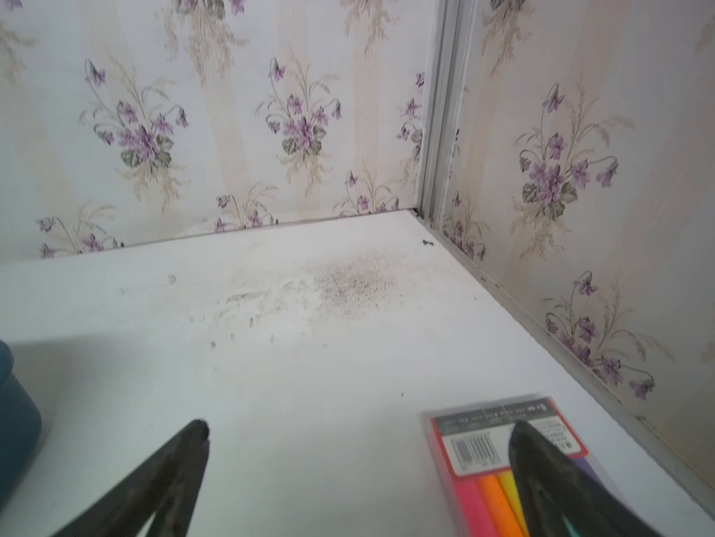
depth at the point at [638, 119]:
26 centimeters
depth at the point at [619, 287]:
30 centimeters
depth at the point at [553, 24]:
32 centimeters
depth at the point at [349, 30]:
42 centimeters
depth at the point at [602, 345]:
32 centimeters
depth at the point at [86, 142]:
39 centimeters
